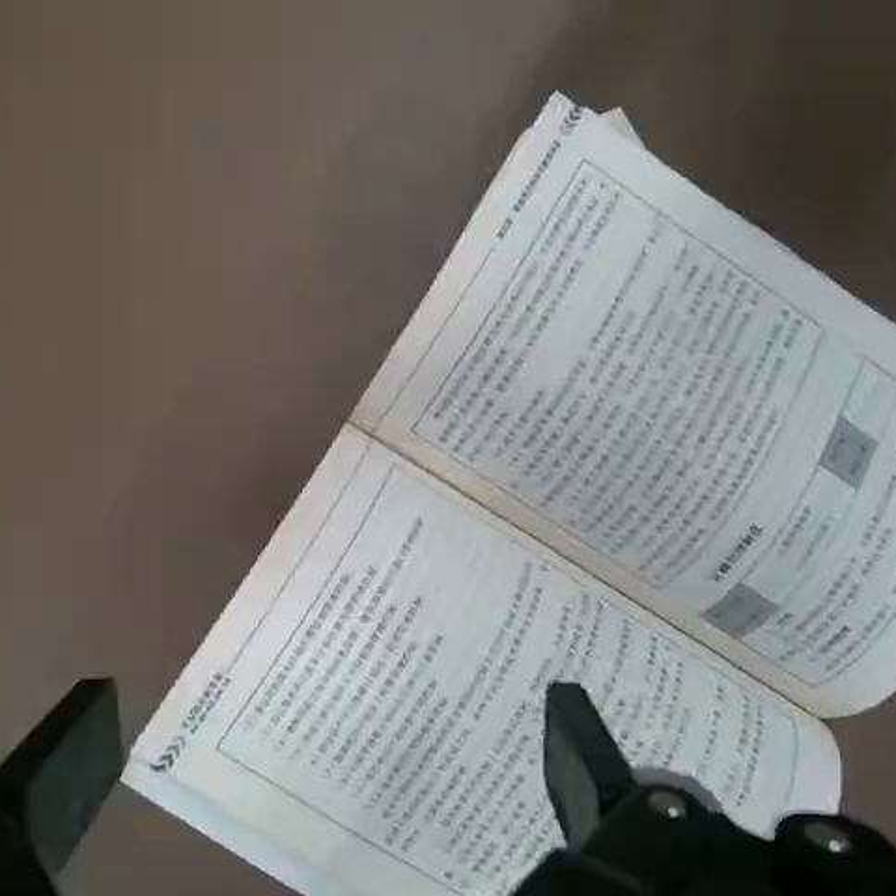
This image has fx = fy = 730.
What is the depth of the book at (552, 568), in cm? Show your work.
True span ≈ 24.2 cm
Endpoints: (340, 434), (837, 749)
Span in pixels = sqrt((837 - 340)^2 + (749 - 434)^2) = 588 px
Distance from the camera = focal length * true span / span in pixels = 730 * 24.2 / 588 = 30.0 cm
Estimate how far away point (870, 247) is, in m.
0.325
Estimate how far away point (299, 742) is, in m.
0.253
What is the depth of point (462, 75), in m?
0.310
